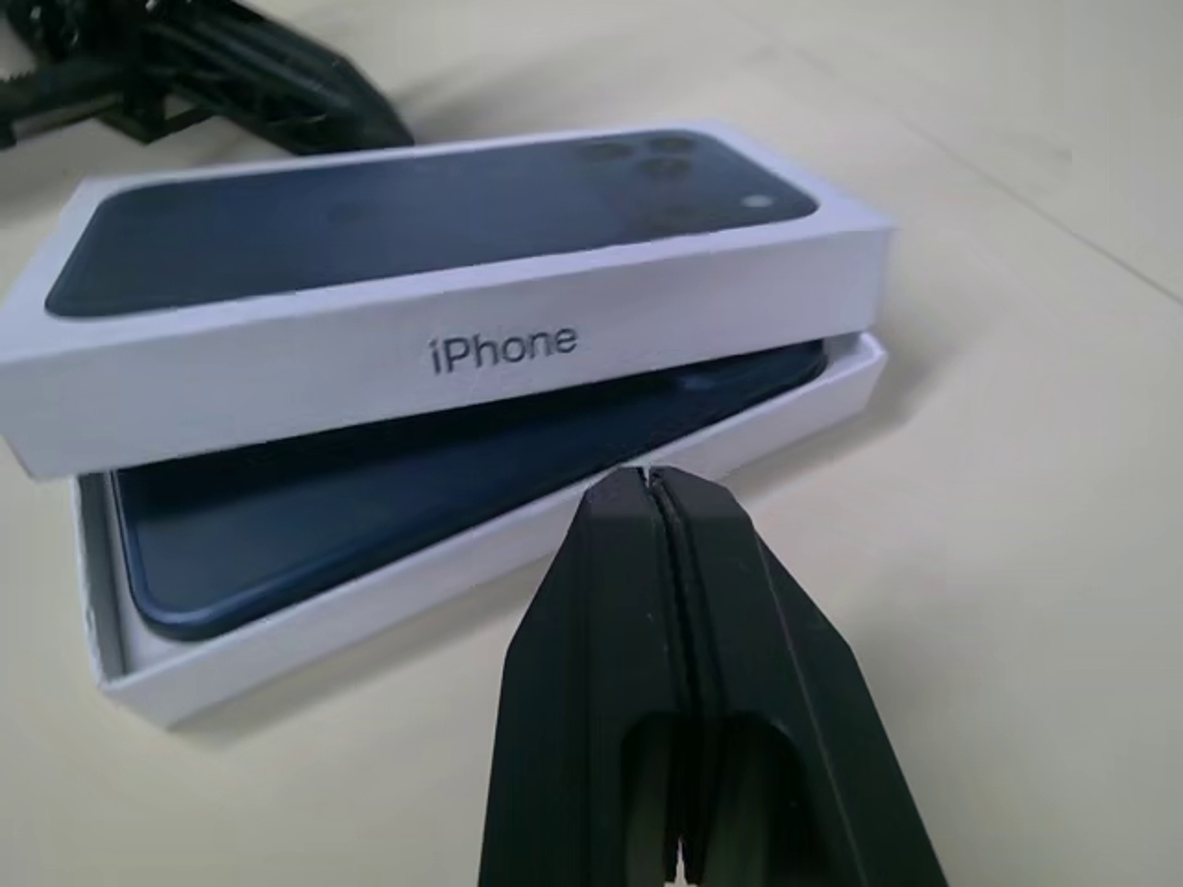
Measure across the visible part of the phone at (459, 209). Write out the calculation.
Actual span ≈ 14.3 cm
Opposite edges: (70, 258), (765, 171)
Span in the image = √((765 − 70)² + (258 − 171)²) = 700 px
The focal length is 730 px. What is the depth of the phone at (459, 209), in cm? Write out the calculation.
Distance = focal length × actual span / span in the image = 730 × 14.3 / 700 = 14.9 cm
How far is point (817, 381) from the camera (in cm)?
15.0
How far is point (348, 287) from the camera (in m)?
0.119
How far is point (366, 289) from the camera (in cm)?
11.9
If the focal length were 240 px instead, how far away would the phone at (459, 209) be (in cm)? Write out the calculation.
Distance = focal length × actual span / span in the image = 240 × 14.3 / 700 = 4.9 cm
